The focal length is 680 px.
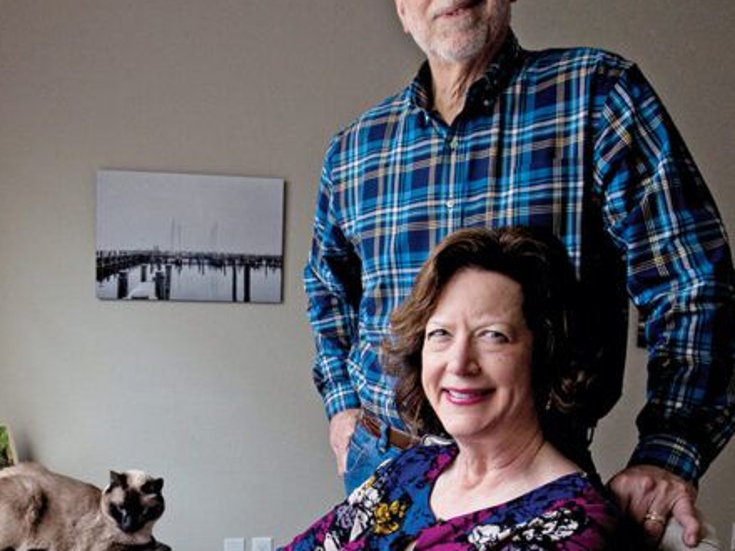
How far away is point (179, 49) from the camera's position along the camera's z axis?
8.20ft

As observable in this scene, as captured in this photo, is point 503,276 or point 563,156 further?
point 563,156

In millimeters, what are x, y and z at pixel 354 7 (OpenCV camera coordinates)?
(-69, -1002, 2690)

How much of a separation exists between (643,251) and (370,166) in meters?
0.57

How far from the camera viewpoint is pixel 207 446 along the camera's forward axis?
2.49m

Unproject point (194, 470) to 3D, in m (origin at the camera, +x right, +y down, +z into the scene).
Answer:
(-0.67, 0.75, 2.47)

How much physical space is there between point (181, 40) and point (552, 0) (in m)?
1.48

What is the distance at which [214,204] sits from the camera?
2.51 meters

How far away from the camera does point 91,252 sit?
2394mm

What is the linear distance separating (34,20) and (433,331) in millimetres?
2104

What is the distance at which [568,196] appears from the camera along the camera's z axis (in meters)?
1.28

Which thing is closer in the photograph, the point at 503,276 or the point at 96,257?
the point at 503,276

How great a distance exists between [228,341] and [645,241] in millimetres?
1674

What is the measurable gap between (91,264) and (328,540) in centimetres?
167

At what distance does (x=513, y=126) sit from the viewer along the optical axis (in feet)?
4.34

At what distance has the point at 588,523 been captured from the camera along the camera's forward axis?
0.82 m

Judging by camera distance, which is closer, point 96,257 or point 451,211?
point 451,211

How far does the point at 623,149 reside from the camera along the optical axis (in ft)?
4.10

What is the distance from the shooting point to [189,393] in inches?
97.9

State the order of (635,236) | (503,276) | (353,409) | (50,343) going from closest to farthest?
(503,276) < (635,236) < (353,409) < (50,343)

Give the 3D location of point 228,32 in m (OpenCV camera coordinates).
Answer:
(-0.53, -0.88, 2.56)

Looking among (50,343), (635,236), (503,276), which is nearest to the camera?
(503,276)

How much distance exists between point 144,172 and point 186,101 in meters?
0.31
